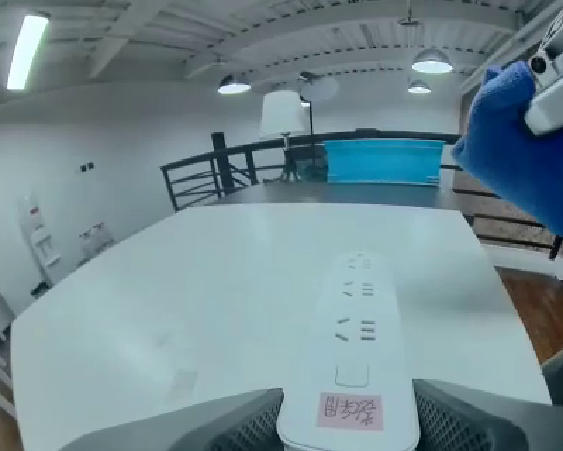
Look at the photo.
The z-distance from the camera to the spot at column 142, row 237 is 56 cm.
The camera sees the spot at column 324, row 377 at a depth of 9 cm.
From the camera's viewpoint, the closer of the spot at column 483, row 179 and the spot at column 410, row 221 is the spot at column 483, row 179.
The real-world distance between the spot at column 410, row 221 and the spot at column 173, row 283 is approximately 37 cm.
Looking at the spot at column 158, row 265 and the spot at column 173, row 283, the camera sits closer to the spot at column 173, row 283.
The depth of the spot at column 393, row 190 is 55 cm.
